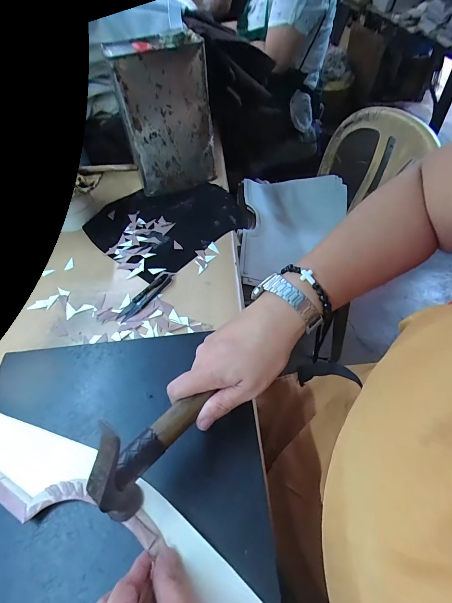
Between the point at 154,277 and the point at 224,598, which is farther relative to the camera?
the point at 154,277

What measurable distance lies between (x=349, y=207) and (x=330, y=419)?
74.3cm

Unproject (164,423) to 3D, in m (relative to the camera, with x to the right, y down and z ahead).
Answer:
(-0.052, 0.103, 0.262)

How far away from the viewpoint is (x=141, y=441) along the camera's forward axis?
0.250 meters

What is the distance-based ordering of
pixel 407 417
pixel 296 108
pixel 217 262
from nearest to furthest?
pixel 407 417 < pixel 217 262 < pixel 296 108

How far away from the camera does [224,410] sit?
0.273 meters

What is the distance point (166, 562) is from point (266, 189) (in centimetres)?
96.0

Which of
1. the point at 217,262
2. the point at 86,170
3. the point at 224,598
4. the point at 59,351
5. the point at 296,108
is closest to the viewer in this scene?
the point at 224,598

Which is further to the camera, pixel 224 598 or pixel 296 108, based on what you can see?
pixel 296 108

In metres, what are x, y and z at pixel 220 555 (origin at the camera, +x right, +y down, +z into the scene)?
(-0.004, 0.203, 0.247)

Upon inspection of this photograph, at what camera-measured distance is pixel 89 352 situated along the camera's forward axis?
376mm

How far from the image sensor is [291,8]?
2.778 ft

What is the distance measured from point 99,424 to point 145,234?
0.335 m

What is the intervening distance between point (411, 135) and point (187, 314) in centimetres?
66.1

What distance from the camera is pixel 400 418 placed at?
162 mm

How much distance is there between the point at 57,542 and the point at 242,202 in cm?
83.6

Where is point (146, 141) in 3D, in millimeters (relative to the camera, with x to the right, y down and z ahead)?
(-142, -284, 550)

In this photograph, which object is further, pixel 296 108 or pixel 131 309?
pixel 296 108

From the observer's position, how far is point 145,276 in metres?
0.484

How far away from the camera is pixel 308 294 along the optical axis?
10.70 inches

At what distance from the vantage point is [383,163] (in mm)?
792

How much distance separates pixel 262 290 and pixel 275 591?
23.7 centimetres

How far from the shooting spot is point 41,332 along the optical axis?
0.426 m
